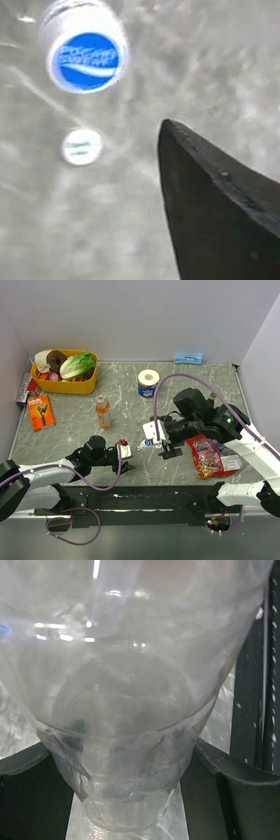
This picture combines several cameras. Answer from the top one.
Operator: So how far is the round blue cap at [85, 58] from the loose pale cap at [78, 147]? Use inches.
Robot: 10 in.
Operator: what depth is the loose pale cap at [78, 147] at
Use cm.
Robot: 45 cm.
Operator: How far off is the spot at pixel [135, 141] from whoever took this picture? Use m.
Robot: 0.48 m.
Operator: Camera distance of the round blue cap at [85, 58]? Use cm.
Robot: 20 cm.
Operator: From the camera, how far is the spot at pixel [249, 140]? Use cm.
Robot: 53 cm.
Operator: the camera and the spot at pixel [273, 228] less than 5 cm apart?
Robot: No.
